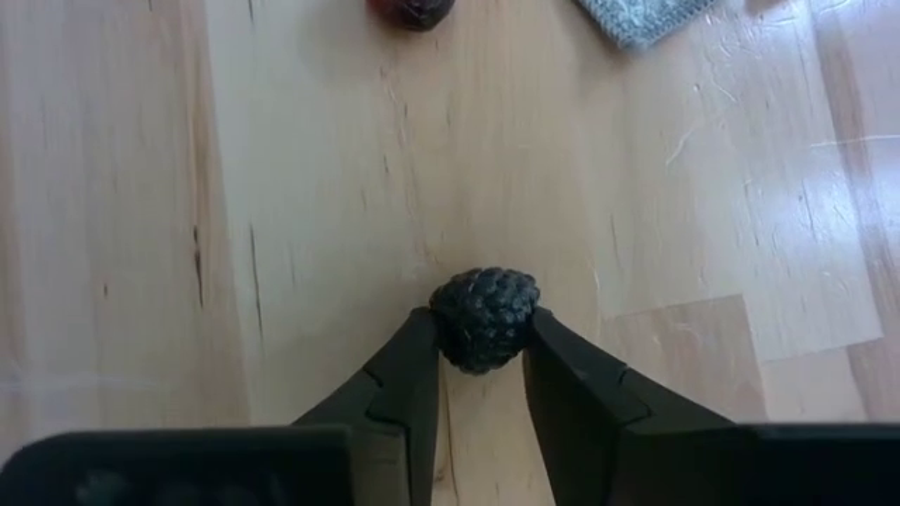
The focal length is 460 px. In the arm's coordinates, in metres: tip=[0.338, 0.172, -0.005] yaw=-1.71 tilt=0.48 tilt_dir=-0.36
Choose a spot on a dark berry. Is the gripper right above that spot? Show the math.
Dark berry: pixel (483, 304)
Where the gripper would land: (491, 330)
Offset right in the picture ≈ -0.004 m
Offset up in the picture ≈ 0.006 m
Picture right, in the arm's axes = (cos(yaw), sin(yaw)) = (cos(-1.71), sin(-1.71)) = (-0.139, -0.990)
Picture up, in the arm's axes = (-sin(yaw), cos(yaw)) = (0.990, -0.139)
Move = offset right × picture right + offset up × picture up = -0.004 × (-0.139, -0.990) + 0.006 × (0.990, -0.139) = (0.006, 0.003) m
New position = tip + move = (0.338, 0.172) + (0.006, 0.003) = (0.344, 0.175) m
Distance to move = √(0.006² + 0.003²) = 0.007 m
Lined up (within 0.02 m)? 0.007 < 0.02, so yes
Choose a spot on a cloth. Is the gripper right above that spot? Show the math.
Cloth: pixel (639, 21)
Where the gripper would land: (491, 330)
Offset right in the picture ≈ 0.048 m
Offset up in the picture ≈ 0.089 m
Picture right, in the arm's axes = (cos(yaw), sin(yaw)) = (cos(-1.71), sin(-1.71)) = (-0.139, -0.990)
Picture up, in the arm's axes = (-sin(yaw), cos(yaw)) = (0.990, -0.139)
Move = offset right × picture right + offset up × picture up = 0.048 × (-0.139, -0.990) + 0.089 × (0.990, -0.139) = (0.081, -0.060) m
New position = tip + move = (0.338, 0.172) + (0.081, -0.060) = (0.419, 0.112) m
Distance to move = √(0.081² + (-0.060)²) = 0.101 m
Lined up (within 0.02 m)? 0.101 ≥ 0.02, so no
